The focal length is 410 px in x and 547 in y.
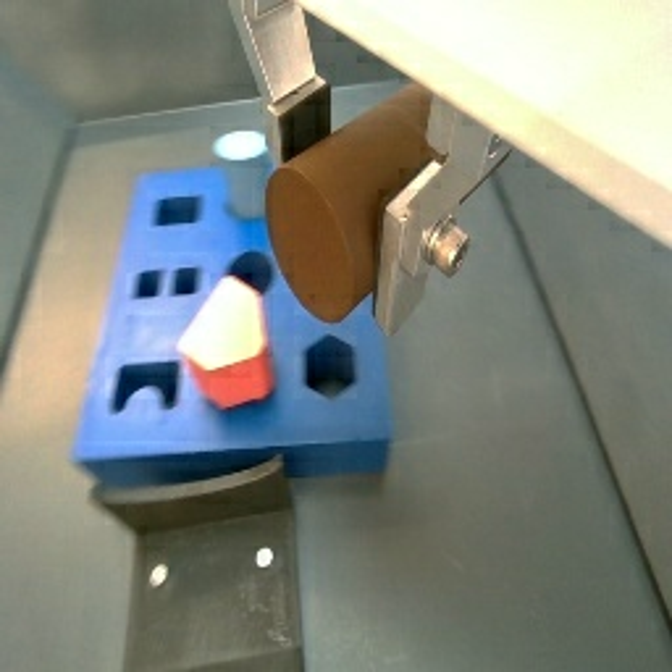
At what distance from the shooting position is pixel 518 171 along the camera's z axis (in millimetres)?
440

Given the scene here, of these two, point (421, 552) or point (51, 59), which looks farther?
point (51, 59)

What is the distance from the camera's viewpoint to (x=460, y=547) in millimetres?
302

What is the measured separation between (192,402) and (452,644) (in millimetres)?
223

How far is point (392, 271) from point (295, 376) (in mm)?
206

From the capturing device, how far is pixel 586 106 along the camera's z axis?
0.197 feet

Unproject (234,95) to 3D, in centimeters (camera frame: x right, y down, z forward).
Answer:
(-12.4, -23.9, 54.1)

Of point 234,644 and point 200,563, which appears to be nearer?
point 234,644

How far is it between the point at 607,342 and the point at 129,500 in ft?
1.228

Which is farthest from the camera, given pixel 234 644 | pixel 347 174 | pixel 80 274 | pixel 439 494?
pixel 80 274

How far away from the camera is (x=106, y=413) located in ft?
0.991

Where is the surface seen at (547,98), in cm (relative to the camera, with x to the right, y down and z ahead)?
(3.4, -2.8, 6.3)

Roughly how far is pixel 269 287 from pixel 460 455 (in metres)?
0.201

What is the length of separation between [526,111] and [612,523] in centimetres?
33.0

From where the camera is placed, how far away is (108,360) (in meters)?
0.321

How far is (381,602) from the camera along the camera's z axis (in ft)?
0.946

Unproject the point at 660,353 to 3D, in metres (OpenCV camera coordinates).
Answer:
(0.251, 0.010, 0.307)

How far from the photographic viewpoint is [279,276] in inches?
13.81

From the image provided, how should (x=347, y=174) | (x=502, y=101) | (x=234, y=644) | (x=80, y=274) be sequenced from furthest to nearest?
(x=80, y=274)
(x=234, y=644)
(x=347, y=174)
(x=502, y=101)

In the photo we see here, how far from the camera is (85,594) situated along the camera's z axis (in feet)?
0.972

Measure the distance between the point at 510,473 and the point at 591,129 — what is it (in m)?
0.304

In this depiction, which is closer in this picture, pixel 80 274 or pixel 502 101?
pixel 502 101

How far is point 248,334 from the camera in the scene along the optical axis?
0.266m
